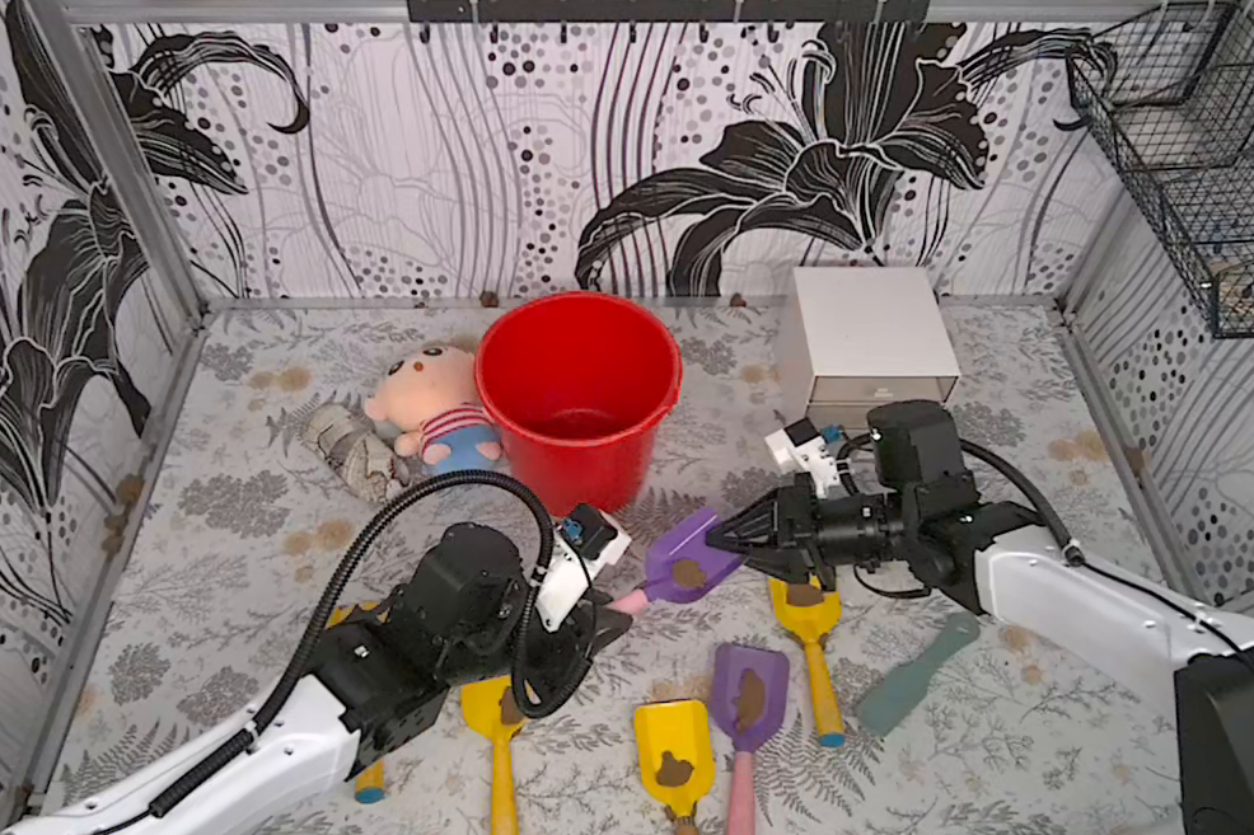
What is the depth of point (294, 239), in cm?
119.2
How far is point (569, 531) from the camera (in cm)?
66.9
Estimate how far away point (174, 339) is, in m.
1.250
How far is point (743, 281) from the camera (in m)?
1.251
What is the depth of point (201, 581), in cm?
97.9
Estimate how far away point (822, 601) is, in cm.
95.1
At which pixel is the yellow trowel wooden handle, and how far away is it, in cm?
(674, 741), 85.9 cm
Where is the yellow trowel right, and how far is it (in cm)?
(812, 624), 94.1 cm
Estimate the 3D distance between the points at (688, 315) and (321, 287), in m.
0.495
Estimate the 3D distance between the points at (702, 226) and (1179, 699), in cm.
82.0
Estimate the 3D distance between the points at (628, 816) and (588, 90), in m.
0.748
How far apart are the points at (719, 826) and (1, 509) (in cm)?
72.9
